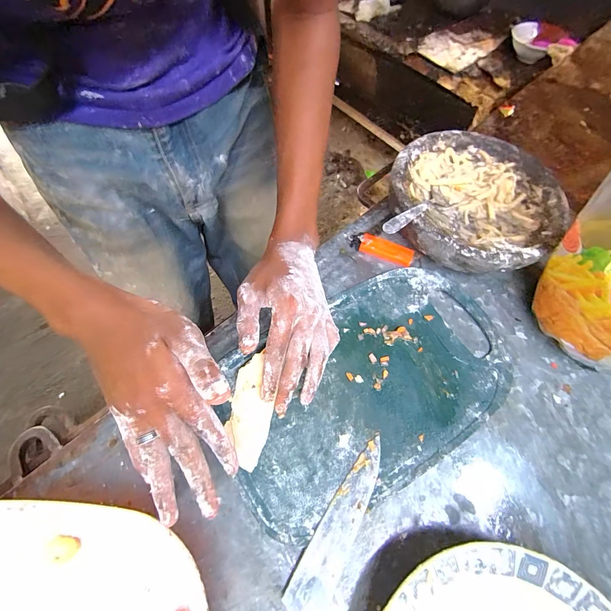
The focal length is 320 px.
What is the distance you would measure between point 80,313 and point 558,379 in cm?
44.4

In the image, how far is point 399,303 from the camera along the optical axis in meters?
0.36

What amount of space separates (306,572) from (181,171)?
43.0cm

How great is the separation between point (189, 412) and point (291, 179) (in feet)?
0.79

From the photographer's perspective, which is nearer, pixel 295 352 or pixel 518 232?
pixel 295 352

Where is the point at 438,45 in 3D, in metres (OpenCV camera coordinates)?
(0.399, -0.782, 0.947)

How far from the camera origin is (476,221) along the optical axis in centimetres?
38.9

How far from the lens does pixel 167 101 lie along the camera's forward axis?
329 millimetres

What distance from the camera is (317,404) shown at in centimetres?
30.8

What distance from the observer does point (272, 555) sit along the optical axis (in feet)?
0.84

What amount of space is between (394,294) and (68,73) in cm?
37.6

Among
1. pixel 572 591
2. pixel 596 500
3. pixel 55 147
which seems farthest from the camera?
pixel 55 147

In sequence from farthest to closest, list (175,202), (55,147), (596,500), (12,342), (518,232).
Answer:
(12,342), (175,202), (518,232), (55,147), (596,500)

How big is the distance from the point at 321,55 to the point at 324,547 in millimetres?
439

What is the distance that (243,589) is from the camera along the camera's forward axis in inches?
9.75

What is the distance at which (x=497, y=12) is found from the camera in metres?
1.05

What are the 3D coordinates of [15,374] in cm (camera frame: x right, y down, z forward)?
(-97.1, 23.0, 105.4)

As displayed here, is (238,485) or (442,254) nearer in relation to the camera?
(238,485)

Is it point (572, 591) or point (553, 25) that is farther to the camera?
point (553, 25)

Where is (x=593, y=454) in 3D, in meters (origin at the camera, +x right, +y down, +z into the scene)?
(0.269, 0.139, 0.294)

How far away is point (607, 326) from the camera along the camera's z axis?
0.940 feet

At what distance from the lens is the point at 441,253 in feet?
1.13

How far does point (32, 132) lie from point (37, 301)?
208 millimetres
